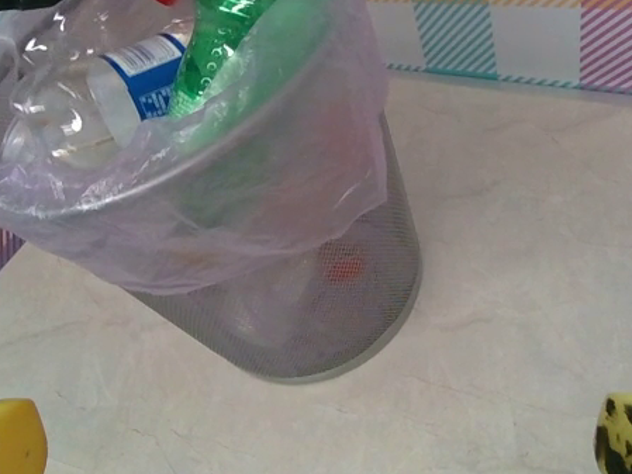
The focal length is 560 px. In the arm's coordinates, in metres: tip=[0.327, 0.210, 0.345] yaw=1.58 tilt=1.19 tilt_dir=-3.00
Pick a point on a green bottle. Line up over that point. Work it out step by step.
Green bottle: pixel (225, 18)
Spot straight below the gripper: below the picture
Error right in the picture ≈ -0.047 m
Error up in the picture ≈ 0.192 m
Picture right, in the arm's axes = (cos(yaw), sin(yaw)) = (cos(1.58), sin(1.58)) = (-0.009, 1.000)
Picture up, in the arm's axes = (-sin(yaw), cos(yaw)) = (-1.000, -0.009)
Move = error right × picture right + error up × picture up = -0.047 × (-0.009, 1.000) + 0.192 × (-1.000, -0.009) = (-0.192, -0.049) m
New position = tip + move = (0.327, 0.210) + (-0.192, -0.049) = (0.135, 0.161) m
Distance to move = √((-0.192)² + (-0.049)²) = 0.198 m
Lined up already (within 0.02 m)? 0.198 ≥ 0.02, so no
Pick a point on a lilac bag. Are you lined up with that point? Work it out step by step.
Lilac bag: pixel (290, 117)
Spot straight below the gripper: below the picture
Error right in the picture ≈ -0.029 m
Error up in the picture ≈ 0.156 m
Picture right, in the arm's axes = (cos(yaw), sin(yaw)) = (cos(1.58), sin(1.58)) = (-0.009, 1.000)
Picture up, in the arm's axes = (-sin(yaw), cos(yaw)) = (-1.000, -0.009)
Move = error right × picture right + error up × picture up = -0.029 × (-0.009, 1.000) + 0.156 × (-1.000, -0.009) = (-0.156, -0.030) m
New position = tip + move = (0.327, 0.210) + (-0.156, -0.030) = (0.171, 0.180) m
Distance to move = √((-0.156)² + (-0.030)²) = 0.159 m
Lined up (within 0.02 m)? 0.159 ≥ 0.02, so no
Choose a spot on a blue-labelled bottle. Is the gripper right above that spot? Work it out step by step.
Blue-labelled bottle: pixel (141, 68)
Spot straight below the gripper: below the picture
Error right in the picture ≈ -0.106 m
Error up in the picture ≈ 0.210 m
Picture right, in the arm's axes = (cos(yaw), sin(yaw)) = (cos(1.58), sin(1.58)) = (-0.009, 1.000)
Picture up, in the arm's axes = (-sin(yaw), cos(yaw)) = (-1.000, -0.009)
Move = error right × picture right + error up × picture up = -0.106 × (-0.009, 1.000) + 0.210 × (-1.000, -0.009) = (-0.209, -0.108) m
New position = tip + move = (0.327, 0.210) + (-0.209, -0.108) = (0.118, 0.102) m
Distance to move = √((-0.209)² + (-0.108)²) = 0.235 m
Lined up (within 0.02 m)? 0.235 ≥ 0.02, so no
